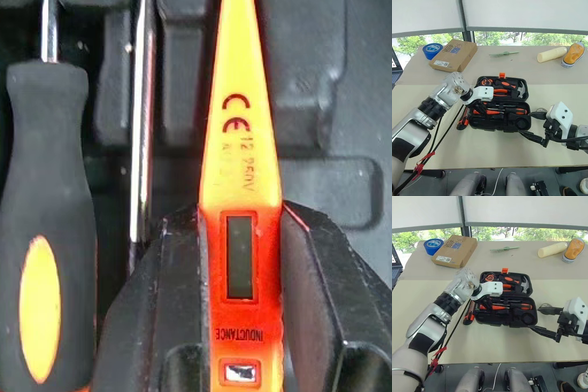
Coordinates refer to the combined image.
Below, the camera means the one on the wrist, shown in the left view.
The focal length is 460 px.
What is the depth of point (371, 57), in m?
0.118
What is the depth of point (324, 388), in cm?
6.3
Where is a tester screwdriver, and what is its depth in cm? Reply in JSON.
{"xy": [233, 203], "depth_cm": 9.2}
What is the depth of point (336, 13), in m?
0.102
